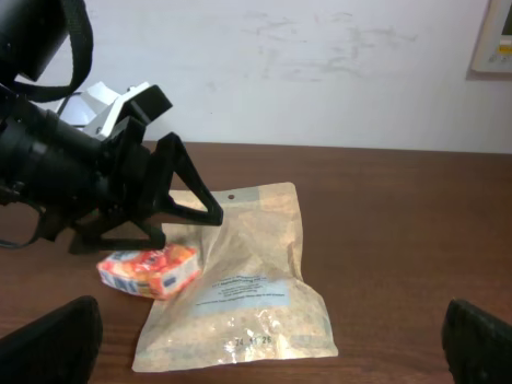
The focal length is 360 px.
- the beige pouch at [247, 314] left-right relation to gripper: left
- tool tip to the beige pouch along axis: 12.9 centimetres
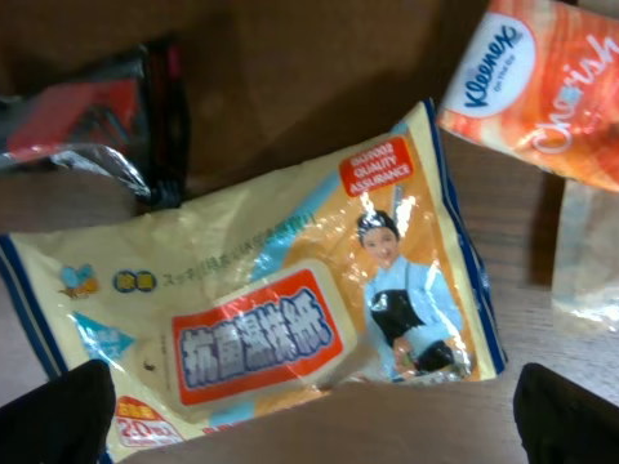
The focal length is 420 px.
- the packet at [575, 85] left-right relation to gripper: right
- tool tip to the packet at [575, 85] along axis: 8.3 centimetres
